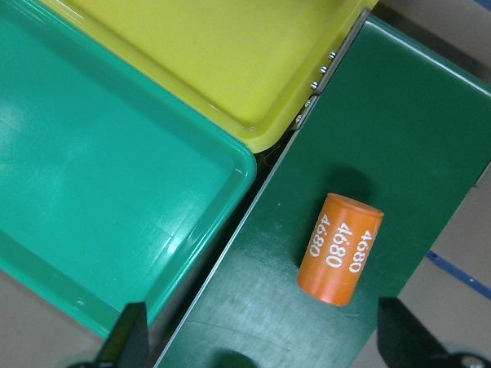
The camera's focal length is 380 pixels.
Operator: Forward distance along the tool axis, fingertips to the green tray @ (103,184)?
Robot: 242 millimeters
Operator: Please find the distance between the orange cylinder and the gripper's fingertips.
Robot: 155 millimeters
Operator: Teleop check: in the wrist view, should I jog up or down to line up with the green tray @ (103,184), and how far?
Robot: 19 millimeters up
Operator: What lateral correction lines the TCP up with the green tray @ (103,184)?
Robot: 147 millimeters left
